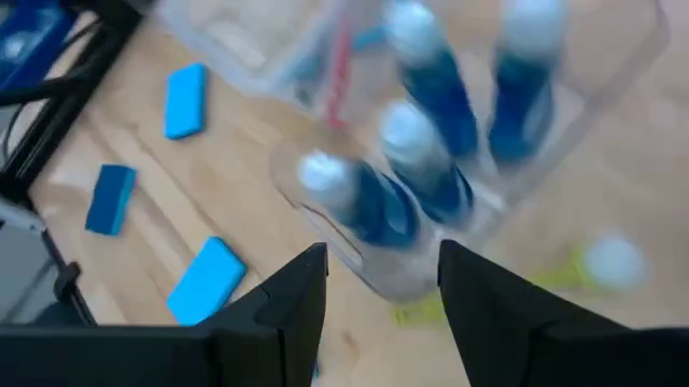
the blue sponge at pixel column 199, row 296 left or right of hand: Left.
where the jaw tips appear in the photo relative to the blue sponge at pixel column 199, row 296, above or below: Above.
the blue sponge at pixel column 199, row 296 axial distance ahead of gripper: 24.3 cm.
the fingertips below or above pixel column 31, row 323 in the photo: Above.
